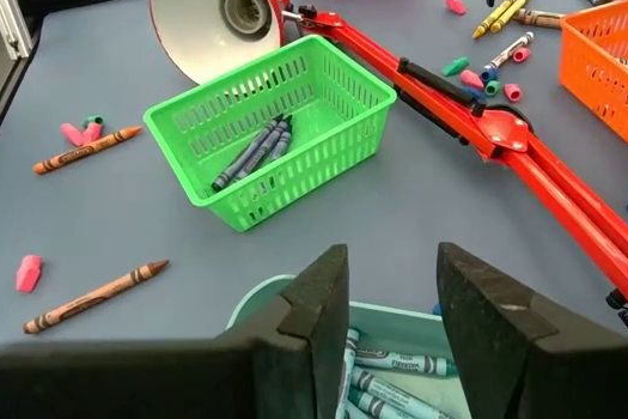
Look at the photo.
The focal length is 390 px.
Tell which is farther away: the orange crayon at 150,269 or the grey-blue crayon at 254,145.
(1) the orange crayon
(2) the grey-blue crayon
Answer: (2) the grey-blue crayon
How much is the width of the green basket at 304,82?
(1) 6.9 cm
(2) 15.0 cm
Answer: (2) 15.0 cm
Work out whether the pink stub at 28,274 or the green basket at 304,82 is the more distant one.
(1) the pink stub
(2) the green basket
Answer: (2) the green basket
